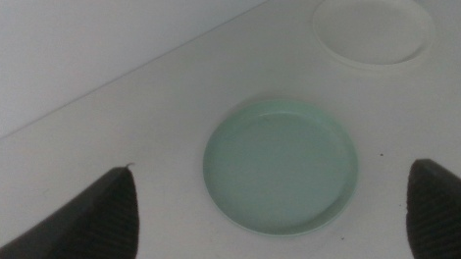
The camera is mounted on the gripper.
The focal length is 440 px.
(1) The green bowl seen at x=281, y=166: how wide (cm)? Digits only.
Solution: 18.8
